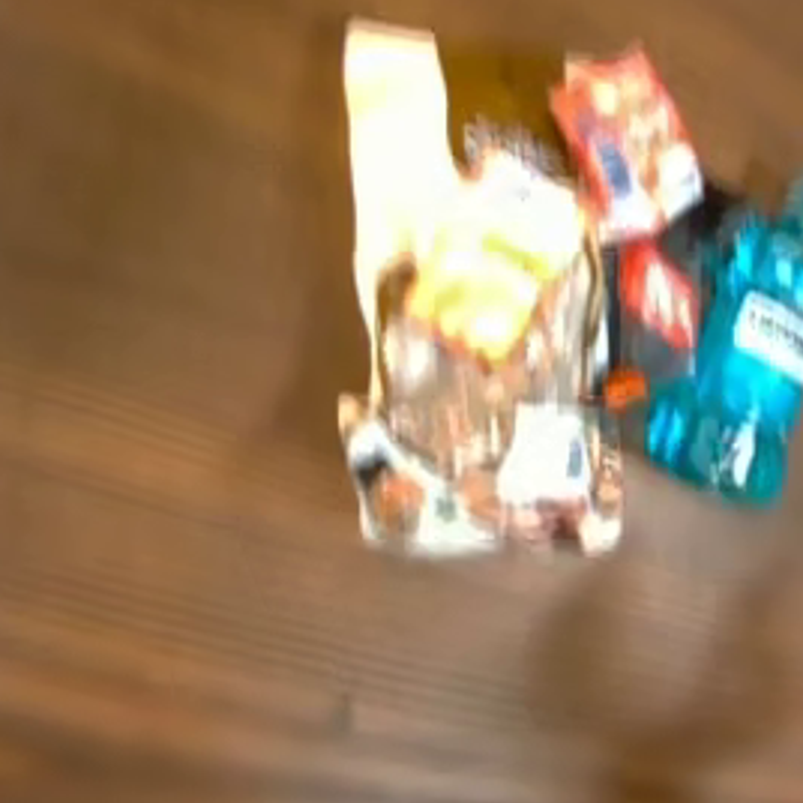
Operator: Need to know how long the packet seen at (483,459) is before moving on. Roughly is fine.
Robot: 223mm
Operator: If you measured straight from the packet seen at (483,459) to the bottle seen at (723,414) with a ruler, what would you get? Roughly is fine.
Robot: 131mm
